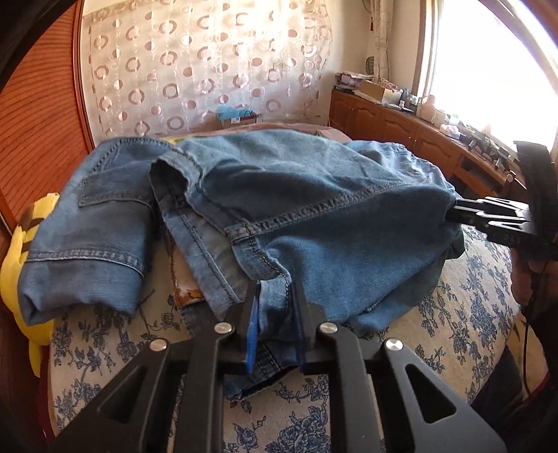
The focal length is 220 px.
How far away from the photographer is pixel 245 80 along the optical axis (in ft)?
5.17

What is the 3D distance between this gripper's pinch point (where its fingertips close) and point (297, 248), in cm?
3.2

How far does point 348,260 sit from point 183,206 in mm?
144

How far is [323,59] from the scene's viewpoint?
156.2 cm

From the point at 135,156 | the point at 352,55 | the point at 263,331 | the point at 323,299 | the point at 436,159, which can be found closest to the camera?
the point at 263,331

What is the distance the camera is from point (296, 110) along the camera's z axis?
1.89m

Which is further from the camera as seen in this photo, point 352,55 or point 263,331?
point 352,55

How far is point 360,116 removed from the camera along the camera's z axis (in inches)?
65.28

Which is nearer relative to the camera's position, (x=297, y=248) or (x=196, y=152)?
(x=297, y=248)

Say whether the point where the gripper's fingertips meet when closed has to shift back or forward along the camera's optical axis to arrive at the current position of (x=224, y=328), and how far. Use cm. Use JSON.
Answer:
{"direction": "back", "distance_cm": 5.7}

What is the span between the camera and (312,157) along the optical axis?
26.0 cm

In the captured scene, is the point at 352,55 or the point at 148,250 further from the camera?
the point at 352,55

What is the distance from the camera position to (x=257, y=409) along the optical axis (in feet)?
0.35

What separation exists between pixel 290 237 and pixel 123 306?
13.7 cm

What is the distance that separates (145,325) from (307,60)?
2234 millimetres

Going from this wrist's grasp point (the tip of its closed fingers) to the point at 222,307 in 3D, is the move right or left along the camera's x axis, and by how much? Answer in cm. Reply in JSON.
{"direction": "left", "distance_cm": 3.2}

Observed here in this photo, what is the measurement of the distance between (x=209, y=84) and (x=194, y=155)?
1.87 metres

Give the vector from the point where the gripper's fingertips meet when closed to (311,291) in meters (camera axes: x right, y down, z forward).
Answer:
(0.022, 0.003, 0.001)

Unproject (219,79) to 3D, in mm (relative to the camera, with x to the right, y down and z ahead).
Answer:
(-511, -1337, 1488)

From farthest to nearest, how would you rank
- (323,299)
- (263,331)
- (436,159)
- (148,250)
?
(436,159) → (148,250) → (323,299) → (263,331)

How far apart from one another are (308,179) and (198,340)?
0.15 m

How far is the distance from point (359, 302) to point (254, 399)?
0.327ft

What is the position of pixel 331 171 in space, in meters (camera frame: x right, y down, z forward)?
(0.067, -0.074, 0.250)

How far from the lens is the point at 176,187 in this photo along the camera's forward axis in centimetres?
18.0

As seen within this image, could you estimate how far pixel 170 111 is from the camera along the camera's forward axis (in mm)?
1513

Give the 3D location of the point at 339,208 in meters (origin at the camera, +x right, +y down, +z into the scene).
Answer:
(0.051, -0.019, 0.172)

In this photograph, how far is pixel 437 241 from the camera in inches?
7.11
